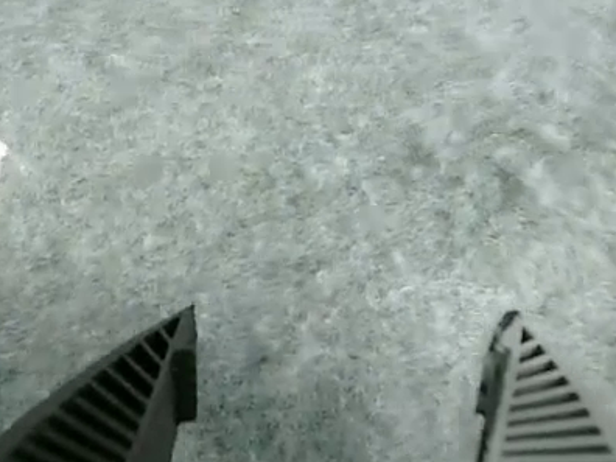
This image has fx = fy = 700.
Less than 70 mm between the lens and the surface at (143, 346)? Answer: no
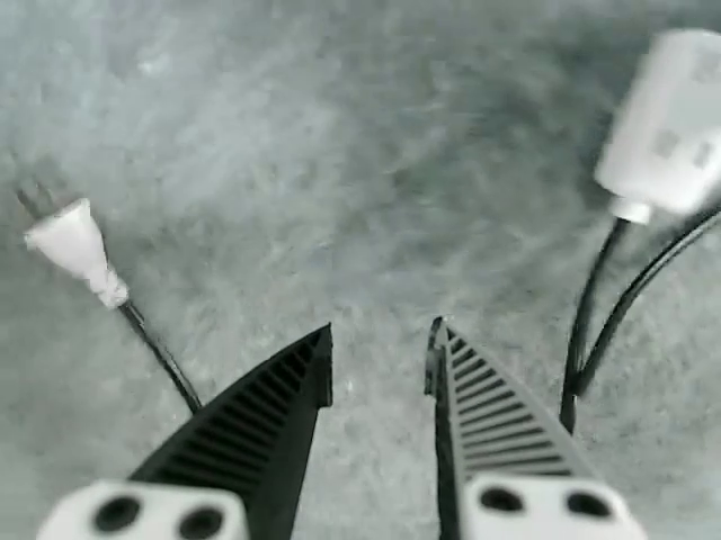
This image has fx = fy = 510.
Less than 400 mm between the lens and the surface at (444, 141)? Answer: yes
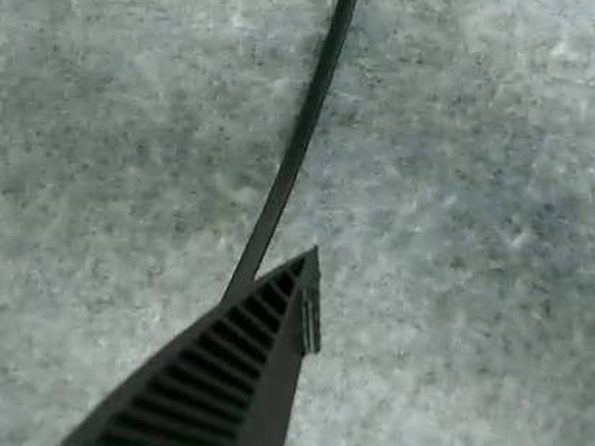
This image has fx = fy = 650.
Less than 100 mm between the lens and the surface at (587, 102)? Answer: no
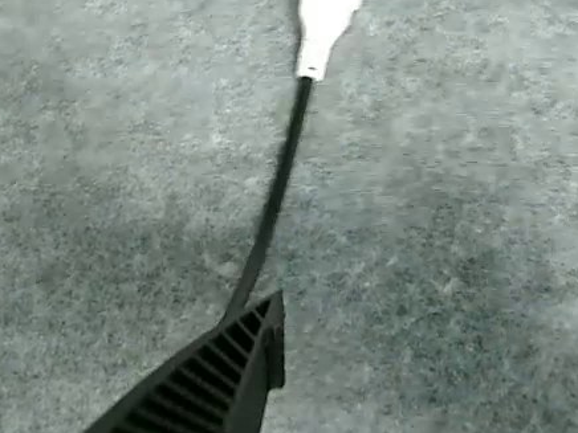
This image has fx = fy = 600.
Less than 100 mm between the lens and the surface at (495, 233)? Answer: no
